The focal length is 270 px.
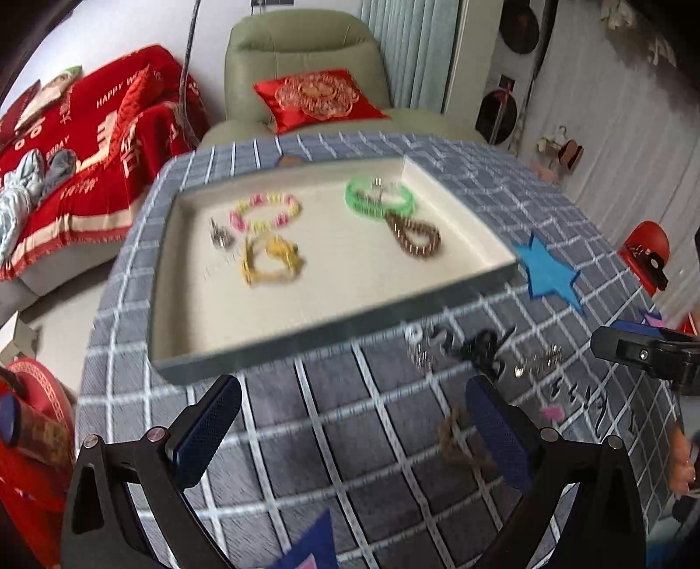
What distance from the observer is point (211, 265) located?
210 millimetres

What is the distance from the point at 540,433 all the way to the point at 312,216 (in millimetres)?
253

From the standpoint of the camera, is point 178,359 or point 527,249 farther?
point 527,249

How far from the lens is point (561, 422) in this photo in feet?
0.477

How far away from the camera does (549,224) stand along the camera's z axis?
1.041 ft

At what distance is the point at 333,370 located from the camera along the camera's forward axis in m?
0.167

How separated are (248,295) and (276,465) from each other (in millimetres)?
122

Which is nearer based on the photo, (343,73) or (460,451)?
(460,451)

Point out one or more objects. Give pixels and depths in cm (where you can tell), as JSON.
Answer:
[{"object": "pink-yellow bead bracelet", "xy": [264, 212]}, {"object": "green bangle", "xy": [378, 199]}, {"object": "silver clip", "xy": [538, 361], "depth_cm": 17.8}, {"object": "shallow cream tray", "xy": [459, 227], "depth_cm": 26.6}, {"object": "red-covered sofa", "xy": [87, 149]}, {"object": "yellow bracelet", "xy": [271, 260]}]

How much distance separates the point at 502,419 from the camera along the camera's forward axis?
0.074m

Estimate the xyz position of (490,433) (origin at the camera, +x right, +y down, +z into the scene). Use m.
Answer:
(0.049, 0.048, 0.079)

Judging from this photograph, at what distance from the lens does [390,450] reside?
13.7cm

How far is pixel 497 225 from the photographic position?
293 mm

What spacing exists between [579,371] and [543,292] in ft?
0.299

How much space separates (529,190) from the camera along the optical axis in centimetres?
39.2

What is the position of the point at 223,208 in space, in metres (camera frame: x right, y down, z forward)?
(-0.143, -0.100, 0.263)

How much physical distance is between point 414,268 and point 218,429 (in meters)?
0.191
